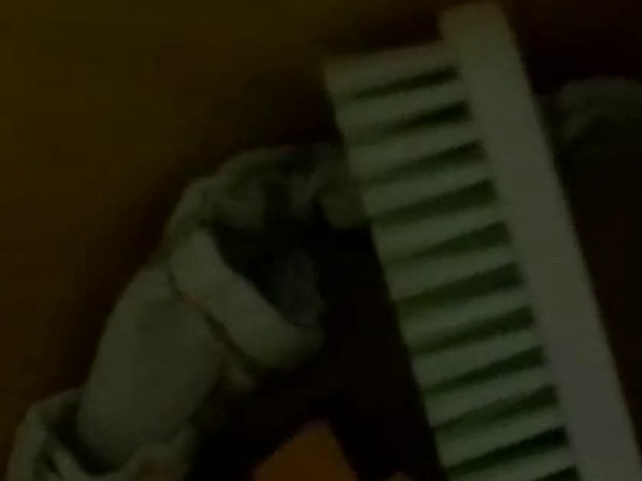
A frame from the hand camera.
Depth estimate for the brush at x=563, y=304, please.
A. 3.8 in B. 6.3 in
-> B
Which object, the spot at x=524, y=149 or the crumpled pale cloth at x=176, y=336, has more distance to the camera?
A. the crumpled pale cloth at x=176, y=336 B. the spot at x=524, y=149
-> A
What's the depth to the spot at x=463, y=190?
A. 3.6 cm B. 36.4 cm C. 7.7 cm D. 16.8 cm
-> D
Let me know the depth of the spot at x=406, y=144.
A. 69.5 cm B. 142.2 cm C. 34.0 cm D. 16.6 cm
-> D
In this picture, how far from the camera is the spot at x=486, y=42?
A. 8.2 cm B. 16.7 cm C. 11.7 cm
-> B
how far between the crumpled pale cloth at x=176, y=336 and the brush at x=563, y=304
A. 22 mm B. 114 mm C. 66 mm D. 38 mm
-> C
